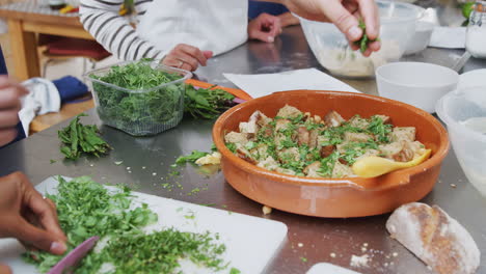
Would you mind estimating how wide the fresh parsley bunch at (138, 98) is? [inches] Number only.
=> 5.8
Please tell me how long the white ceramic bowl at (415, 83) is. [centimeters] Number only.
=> 14.9
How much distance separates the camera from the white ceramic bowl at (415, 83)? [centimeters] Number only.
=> 140.1
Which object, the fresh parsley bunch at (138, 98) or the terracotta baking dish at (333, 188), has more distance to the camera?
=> fresh parsley bunch
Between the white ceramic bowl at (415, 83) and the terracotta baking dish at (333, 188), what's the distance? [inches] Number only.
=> 20.2
